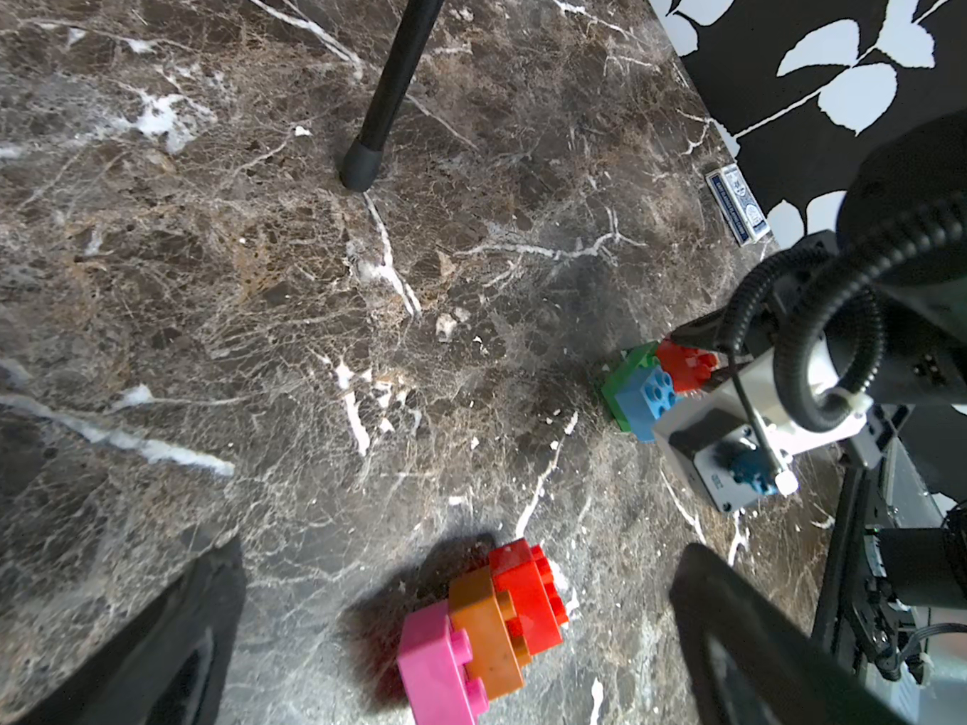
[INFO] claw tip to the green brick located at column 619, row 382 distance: 0.253 m
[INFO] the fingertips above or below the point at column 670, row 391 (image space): below
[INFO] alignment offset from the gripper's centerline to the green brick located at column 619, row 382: right by 0.115 m, then down by 0.106 m
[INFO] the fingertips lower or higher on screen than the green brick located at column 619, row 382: lower
